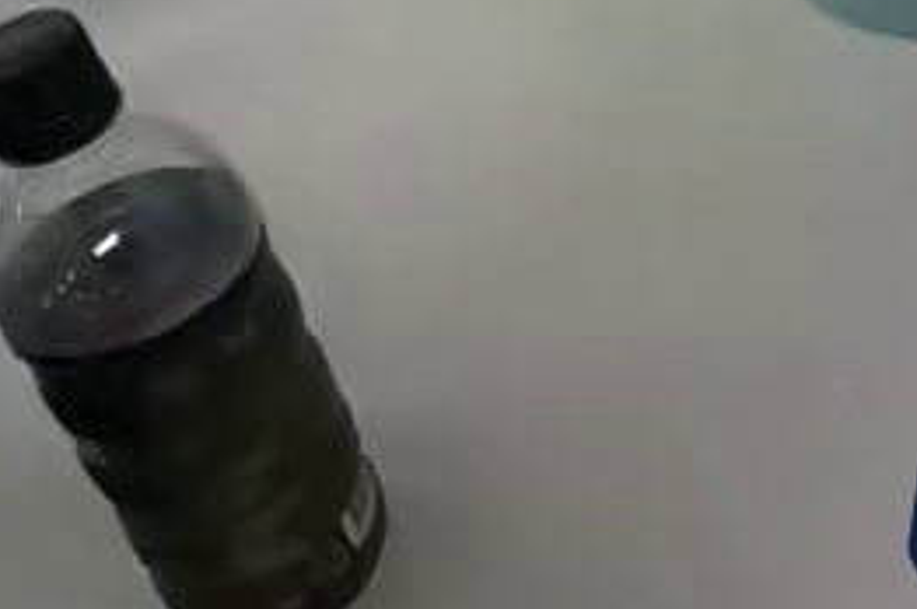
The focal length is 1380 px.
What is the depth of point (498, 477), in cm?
40.2
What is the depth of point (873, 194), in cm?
45.8
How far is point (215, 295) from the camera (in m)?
0.32
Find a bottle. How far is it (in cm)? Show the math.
Position in the image: (134, 288)
Opposite edges: (40, 385), (278, 266)
Size in pixels = √((278 − 40)² + (385 − 266)²) = 266 px
Actual size ≈ 6.2 cm
Distance = focal length × actual size ÷ size in pixels = 1380 × 6.2 ÷ 266 = 32.2 cm
